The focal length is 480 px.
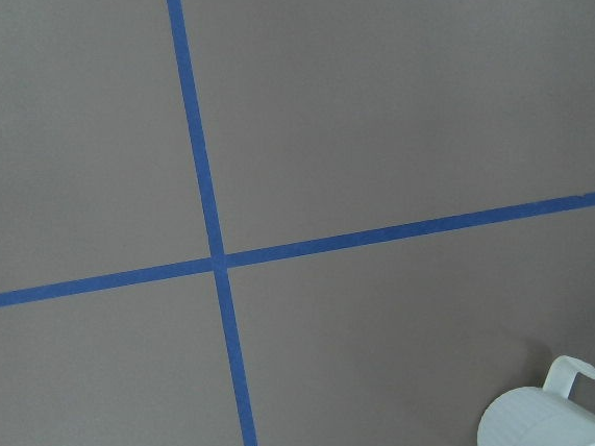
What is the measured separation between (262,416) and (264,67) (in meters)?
0.252

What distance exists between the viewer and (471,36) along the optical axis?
0.352m

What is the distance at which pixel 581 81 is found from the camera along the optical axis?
354mm

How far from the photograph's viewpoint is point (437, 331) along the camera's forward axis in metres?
0.352

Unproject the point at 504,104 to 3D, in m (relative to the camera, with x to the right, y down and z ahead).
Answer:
(0.149, -0.085, 0.353)

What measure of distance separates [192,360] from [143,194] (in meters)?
0.125

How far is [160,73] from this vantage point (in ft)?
1.137

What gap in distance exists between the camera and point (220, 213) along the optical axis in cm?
34.8

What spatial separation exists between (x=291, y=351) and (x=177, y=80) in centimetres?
21.1

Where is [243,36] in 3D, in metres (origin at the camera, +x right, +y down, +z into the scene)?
(-0.039, -0.133, 0.348)

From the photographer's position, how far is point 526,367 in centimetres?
35.4

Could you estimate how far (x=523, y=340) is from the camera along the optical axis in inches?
13.94

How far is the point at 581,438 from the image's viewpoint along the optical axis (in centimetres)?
26.7

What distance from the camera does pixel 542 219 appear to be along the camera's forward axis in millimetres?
354

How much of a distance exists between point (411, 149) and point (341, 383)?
6.96 inches

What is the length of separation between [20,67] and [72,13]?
5.4 centimetres

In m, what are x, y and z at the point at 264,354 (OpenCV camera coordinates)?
(-0.024, 0.096, 0.349)

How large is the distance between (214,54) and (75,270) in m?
0.184
